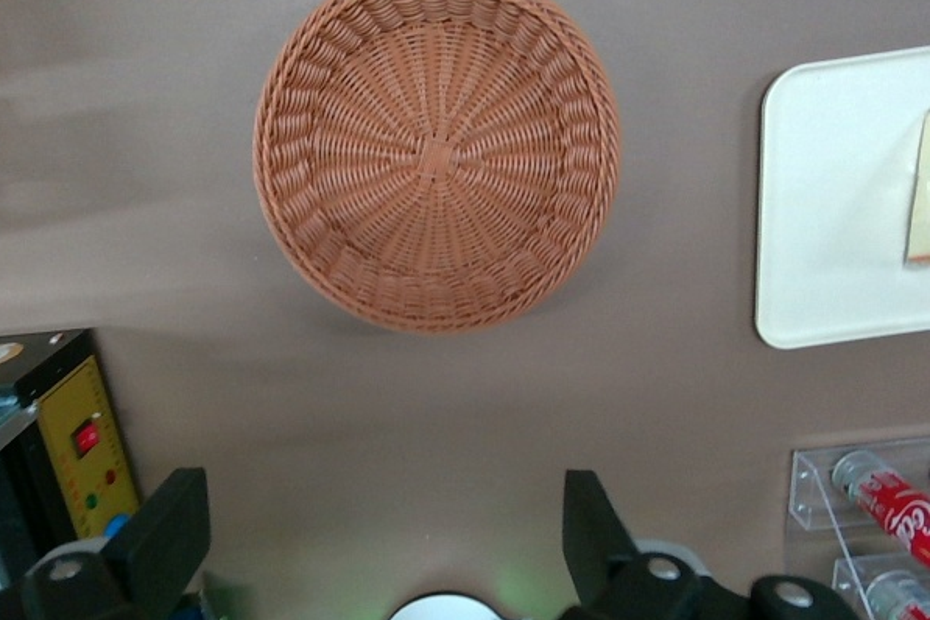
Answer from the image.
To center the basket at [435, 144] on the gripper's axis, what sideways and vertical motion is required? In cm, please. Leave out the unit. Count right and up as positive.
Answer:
+1.4, +11.3
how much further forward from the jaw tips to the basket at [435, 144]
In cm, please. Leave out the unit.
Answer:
37.9
